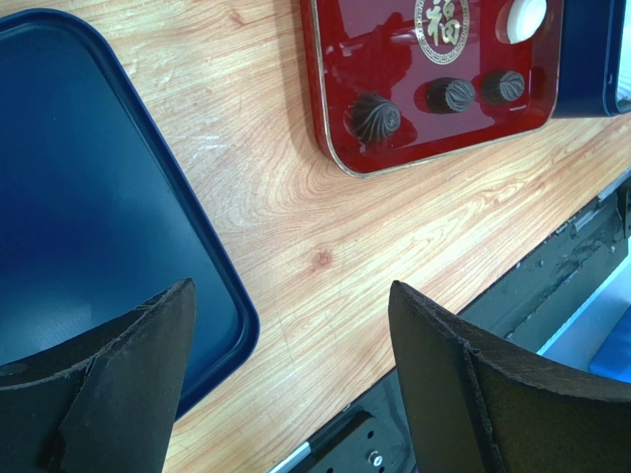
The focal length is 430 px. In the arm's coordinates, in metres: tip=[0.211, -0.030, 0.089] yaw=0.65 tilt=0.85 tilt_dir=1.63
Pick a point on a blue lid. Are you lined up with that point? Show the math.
Blue lid: at (38, 224)
Going straight down, the gripper lands at: (203, 249)
Error right in the image: about -0.072 m
Error up in the image: about 0.019 m
Image right, in the arm's axes = (cos(yaw), sin(yaw)) = (cos(0.65), sin(0.65)) = (0.796, 0.605)
Image up, in the arm's axes = (-sin(yaw), cos(yaw)) = (-0.605, 0.796)
Move = error right * image right + error up * image up = -0.072 * (0.796, 0.605) + 0.019 * (-0.605, 0.796) = (-0.069, -0.028) m
Target = tip + move = (0.211, -0.030) + (-0.069, -0.028) = (0.142, -0.058) m
Distance to move = sqrt((-0.069)^2 + (-0.028)^2) = 0.074 m
Lined up (within 0.02 m)? 0.074 >= 0.02, so no
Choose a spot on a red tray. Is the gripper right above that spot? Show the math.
Red tray: at (368, 46)
Going straight down, the gripper lands at: (203, 249)
Error right in the image: about 0.105 m
Error up in the image: about 0.113 m
Image right, in the arm's axes = (cos(yaw), sin(yaw)) = (cos(0.65), sin(0.65)) = (0.796, 0.605)
Image up, in the arm's axes = (-sin(yaw), cos(yaw)) = (-0.605, 0.796)
Move = error right * image right + error up * image up = 0.105 * (0.796, 0.605) + 0.113 * (-0.605, 0.796) = (0.015, 0.153) m
Target = tip + move = (0.211, -0.030) + (0.015, 0.153) = (0.226, 0.123) m
Distance to move = sqrt(0.015^2 + 0.153^2) = 0.154 m
Lined up (within 0.02 m)? 0.154 >= 0.02, so no
